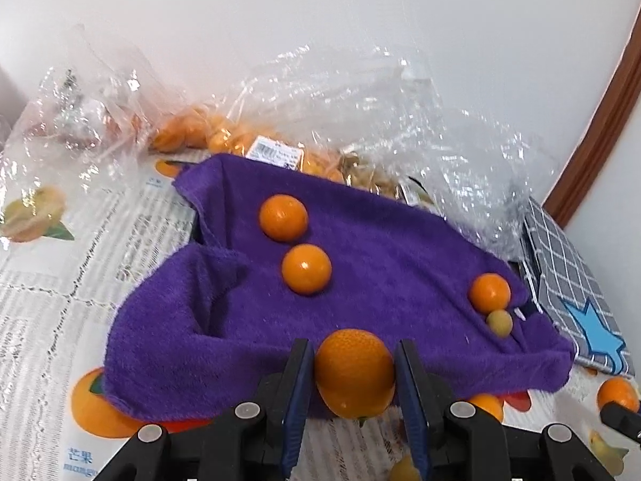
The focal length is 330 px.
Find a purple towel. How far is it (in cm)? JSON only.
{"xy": [214, 321], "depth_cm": 17.2}
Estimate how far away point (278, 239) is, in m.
0.255
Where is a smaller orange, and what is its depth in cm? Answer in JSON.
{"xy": [306, 268], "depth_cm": 21.4}
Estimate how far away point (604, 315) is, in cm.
43.3
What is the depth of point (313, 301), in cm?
22.6
